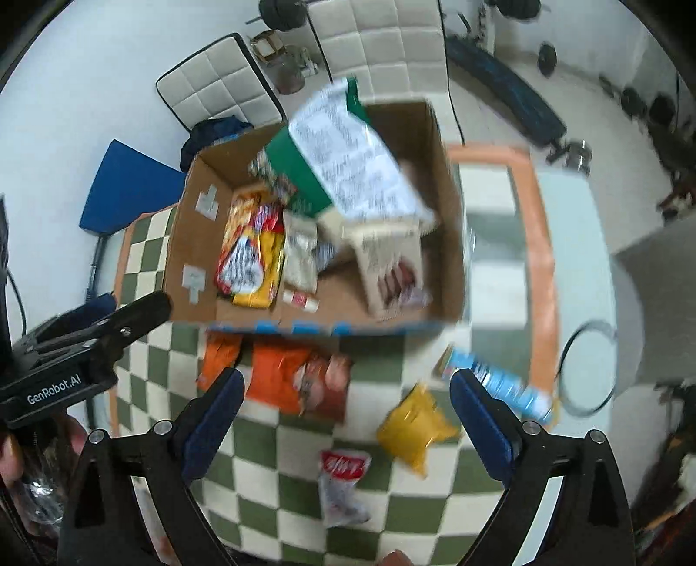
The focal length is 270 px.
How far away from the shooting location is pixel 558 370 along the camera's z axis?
0.248m

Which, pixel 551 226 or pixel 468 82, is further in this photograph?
pixel 468 82

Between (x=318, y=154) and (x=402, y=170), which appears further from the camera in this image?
(x=402, y=170)

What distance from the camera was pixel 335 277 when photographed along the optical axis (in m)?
0.332

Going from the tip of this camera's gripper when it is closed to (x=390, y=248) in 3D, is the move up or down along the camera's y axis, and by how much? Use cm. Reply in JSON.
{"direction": "up", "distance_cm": 8.0}

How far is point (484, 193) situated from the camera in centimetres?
30.9

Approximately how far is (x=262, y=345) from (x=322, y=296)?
0.097m

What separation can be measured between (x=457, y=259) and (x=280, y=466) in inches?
13.47

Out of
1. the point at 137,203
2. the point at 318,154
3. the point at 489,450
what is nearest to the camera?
the point at 489,450

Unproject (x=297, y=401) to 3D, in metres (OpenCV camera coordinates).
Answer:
(-0.058, 0.126, 0.298)

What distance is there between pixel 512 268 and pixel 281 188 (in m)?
0.285

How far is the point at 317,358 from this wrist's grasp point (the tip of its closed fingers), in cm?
19.2

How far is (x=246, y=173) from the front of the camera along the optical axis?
36.7 centimetres

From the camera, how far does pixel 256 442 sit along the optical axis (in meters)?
0.326

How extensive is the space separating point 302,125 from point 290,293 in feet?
0.675

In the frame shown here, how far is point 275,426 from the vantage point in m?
0.324

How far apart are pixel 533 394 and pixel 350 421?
8.76 inches

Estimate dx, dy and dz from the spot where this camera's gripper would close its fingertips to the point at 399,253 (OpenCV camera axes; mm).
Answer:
(49, -76, 121)

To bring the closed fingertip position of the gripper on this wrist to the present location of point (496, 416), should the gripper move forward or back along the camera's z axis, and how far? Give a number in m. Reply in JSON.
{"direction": "back", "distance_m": 0.055}

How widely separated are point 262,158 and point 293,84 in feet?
5.734

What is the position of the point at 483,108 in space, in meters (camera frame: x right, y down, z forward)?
(0.750, -1.020, 1.067)

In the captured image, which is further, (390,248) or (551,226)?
(551,226)

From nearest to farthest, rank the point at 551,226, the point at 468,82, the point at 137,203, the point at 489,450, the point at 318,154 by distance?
the point at 489,450, the point at 318,154, the point at 551,226, the point at 137,203, the point at 468,82

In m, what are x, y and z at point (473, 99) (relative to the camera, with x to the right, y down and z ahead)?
(0.720, -1.107, 1.092)

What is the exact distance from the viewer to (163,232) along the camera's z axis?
456 mm

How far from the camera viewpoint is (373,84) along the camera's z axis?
2.288ft

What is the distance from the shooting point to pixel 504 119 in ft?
3.370
